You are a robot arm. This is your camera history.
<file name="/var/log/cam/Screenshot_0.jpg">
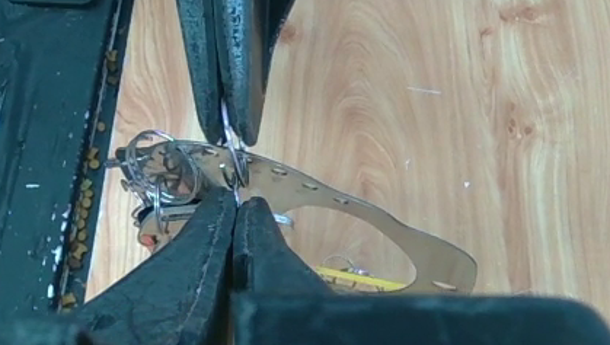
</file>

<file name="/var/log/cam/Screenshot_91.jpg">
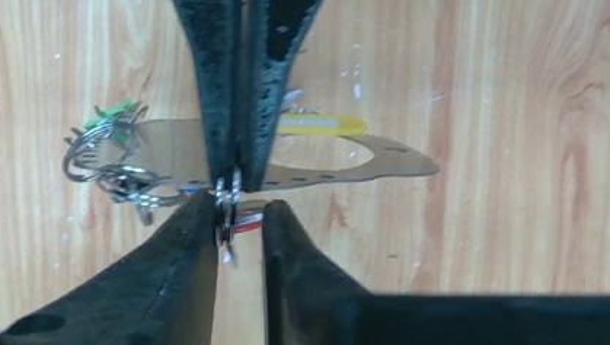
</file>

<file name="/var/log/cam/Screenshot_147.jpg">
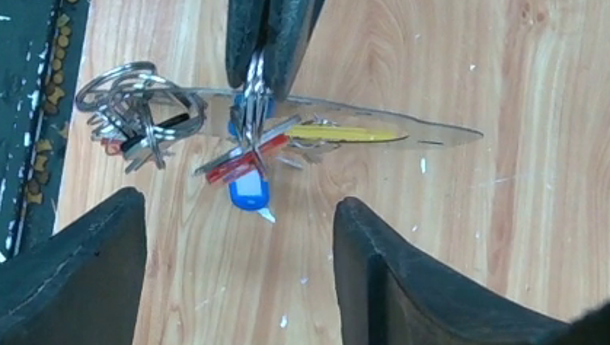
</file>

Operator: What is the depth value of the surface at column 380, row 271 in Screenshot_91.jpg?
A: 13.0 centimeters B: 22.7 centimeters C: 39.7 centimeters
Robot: C: 39.7 centimeters
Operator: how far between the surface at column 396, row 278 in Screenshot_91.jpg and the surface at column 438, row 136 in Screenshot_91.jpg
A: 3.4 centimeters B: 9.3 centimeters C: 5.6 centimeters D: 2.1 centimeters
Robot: B: 9.3 centimeters
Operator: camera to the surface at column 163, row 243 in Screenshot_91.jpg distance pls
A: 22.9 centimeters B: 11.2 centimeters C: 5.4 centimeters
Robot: B: 11.2 centimeters
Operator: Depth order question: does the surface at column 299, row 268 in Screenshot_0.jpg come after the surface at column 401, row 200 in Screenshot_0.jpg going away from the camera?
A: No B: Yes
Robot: A: No
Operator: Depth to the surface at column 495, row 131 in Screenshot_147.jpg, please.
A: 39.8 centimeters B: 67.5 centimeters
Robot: A: 39.8 centimeters
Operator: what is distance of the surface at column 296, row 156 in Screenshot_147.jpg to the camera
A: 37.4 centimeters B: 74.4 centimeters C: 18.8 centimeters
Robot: A: 37.4 centimeters
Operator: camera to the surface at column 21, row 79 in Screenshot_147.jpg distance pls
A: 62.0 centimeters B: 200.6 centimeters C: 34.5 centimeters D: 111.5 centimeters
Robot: C: 34.5 centimeters
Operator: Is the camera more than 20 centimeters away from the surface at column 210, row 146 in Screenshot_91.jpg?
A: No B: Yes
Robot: A: No
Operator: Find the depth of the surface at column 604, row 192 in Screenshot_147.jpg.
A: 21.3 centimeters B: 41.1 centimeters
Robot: B: 41.1 centimeters
